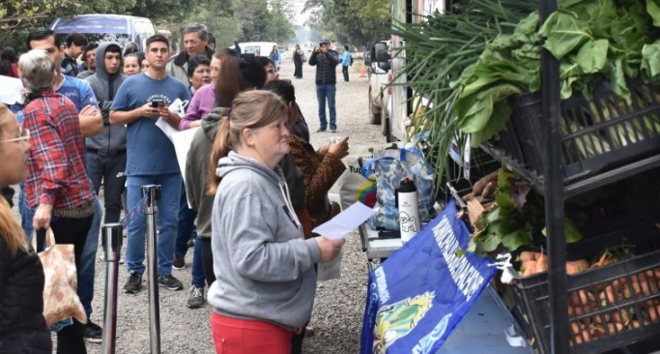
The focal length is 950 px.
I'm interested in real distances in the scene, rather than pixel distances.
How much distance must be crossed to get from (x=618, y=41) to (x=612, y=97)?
0.53 ft

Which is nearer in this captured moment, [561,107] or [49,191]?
[561,107]

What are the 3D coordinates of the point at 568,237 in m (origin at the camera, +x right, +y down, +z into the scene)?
(0.74, 0.19, 2.93)

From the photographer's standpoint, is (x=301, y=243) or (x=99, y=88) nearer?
(x=301, y=243)

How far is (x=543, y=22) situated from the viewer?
2591 millimetres

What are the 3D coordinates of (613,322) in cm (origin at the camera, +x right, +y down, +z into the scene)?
(81, 41, 271)

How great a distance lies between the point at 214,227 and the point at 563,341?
1.79 m

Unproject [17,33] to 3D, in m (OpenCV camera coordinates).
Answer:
(-10.38, -4.77, 31.64)

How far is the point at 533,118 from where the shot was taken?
260 cm

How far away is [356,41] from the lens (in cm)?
6917

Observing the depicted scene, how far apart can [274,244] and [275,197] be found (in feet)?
0.69

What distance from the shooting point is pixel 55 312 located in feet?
15.7

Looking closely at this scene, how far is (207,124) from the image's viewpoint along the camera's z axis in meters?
5.81

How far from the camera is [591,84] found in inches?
100

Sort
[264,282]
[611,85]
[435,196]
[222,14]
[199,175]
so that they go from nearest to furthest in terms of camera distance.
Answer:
1. [611,85]
2. [264,282]
3. [435,196]
4. [199,175]
5. [222,14]

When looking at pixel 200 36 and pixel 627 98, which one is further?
pixel 200 36

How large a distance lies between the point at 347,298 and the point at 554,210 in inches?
214

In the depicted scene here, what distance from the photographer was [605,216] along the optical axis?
316 cm

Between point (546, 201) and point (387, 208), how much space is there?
2538 mm

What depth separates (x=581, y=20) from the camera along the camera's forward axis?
2.63 metres

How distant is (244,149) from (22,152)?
0.92m

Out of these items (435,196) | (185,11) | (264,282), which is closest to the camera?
(264,282)

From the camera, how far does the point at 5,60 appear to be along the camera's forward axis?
12.1 metres
